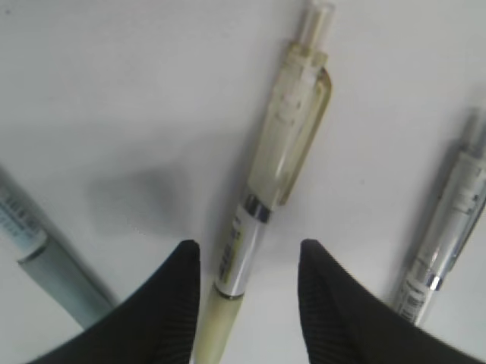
If the wrist rolled 180 degrees so the camera is upside down, would the yellowish pen at (x=266, y=205) show up to the right or left of the silver pen at (x=444, y=236)? -> right
Measuring how far the yellowish pen at (x=266, y=205) is from the silver pen at (x=444, y=236), with the tape's end hooked on the yellowish pen at (x=266, y=205), which way does the tape run across the photo: left or right? -> right
